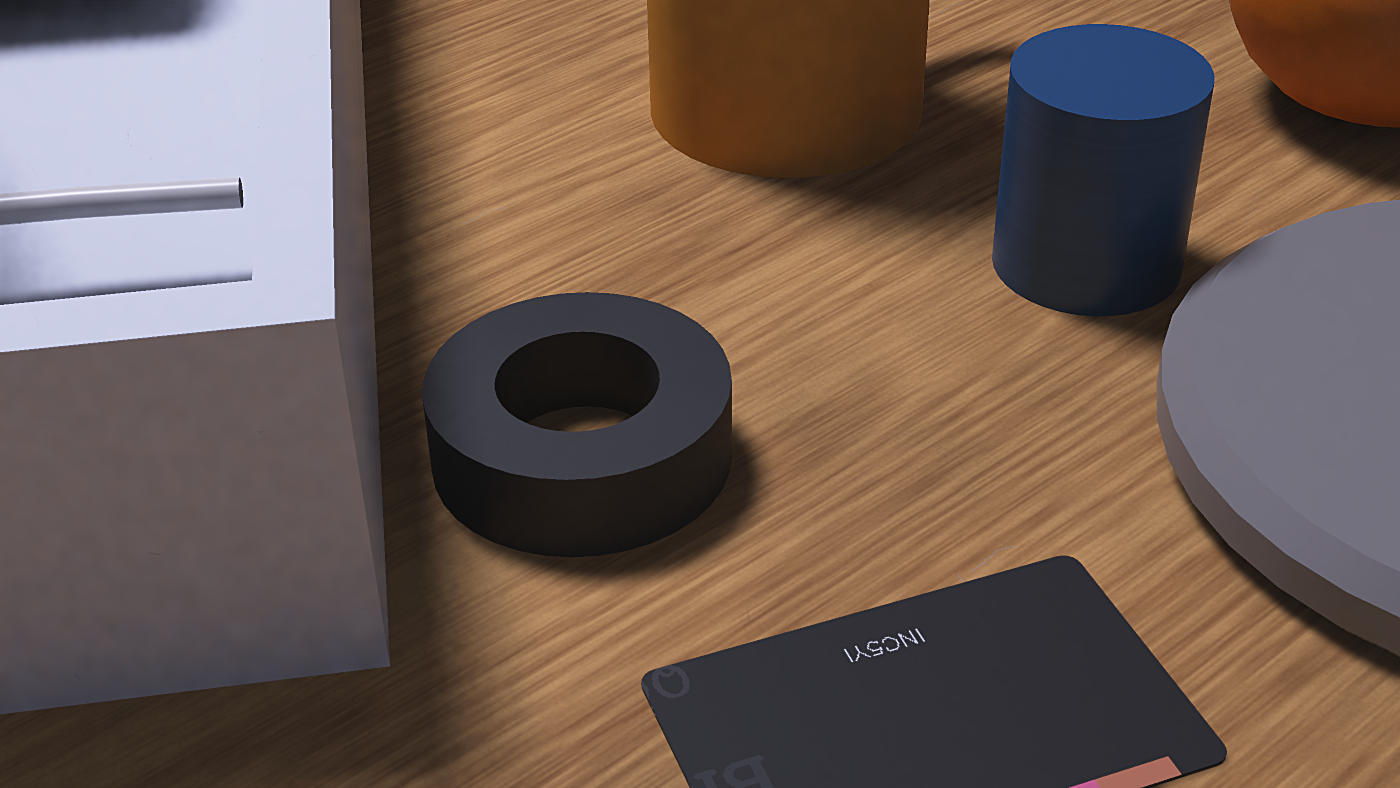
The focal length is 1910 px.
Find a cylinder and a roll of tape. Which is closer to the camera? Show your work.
Cylinder: pixel (1100, 167), depth ≈ 39.5 cm
Roll of tape: pixel (579, 471), depth ≈ 34.8 cm
Compare the depths: 34.8 < 39.5
Closer to the camera: roll of tape
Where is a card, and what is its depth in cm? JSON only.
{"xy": [940, 696], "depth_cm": 32.8}
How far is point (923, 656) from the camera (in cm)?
33.5
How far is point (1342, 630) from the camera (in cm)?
34.0
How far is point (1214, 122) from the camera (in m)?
0.484
